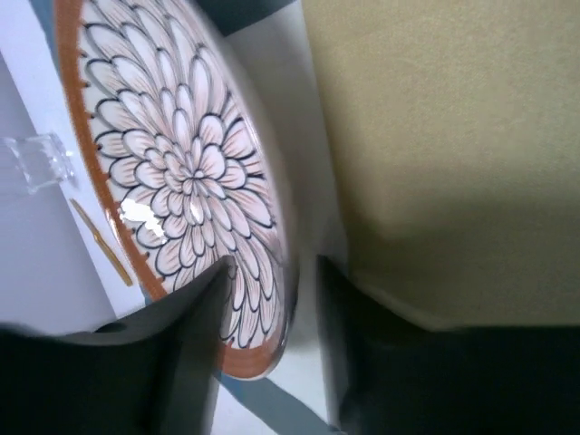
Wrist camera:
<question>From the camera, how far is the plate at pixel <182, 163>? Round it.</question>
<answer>Roughly 20 centimeters.</answer>
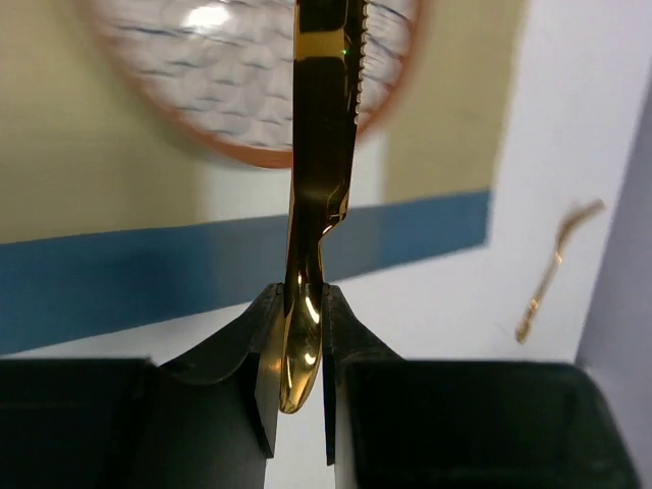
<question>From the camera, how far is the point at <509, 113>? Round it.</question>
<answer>Roughly 39 centimeters.</answer>
